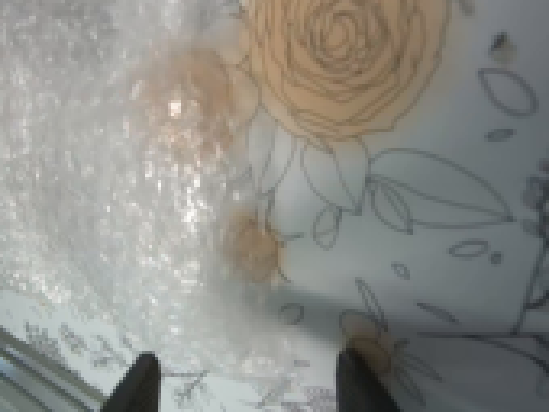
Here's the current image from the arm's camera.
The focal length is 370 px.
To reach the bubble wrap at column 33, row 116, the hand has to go left.
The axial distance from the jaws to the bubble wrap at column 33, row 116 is six centimetres.
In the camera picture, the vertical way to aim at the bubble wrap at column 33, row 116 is up.
